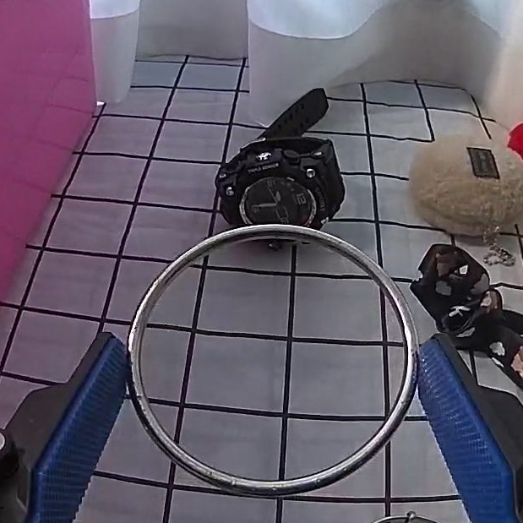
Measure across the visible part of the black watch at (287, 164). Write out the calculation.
Physical size ≈ 6.1 cm
Edges: (216, 178), (334, 155)
Apparent size = √((334 − 216)² + (178 − 155)²) = 120 px
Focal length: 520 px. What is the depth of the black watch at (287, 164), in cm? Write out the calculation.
Distance from the camera = focal length × physical size / apparent size = 520 × 6.1 / 120 = 26.4 cm
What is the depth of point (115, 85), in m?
0.353
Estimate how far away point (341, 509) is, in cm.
19.3
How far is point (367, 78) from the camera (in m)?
0.392
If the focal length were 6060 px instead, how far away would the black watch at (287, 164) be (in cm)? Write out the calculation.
Distance from the camera = focal length × physical size / apparent size = 6060 × 6.1 / 120 = 308.1 cm
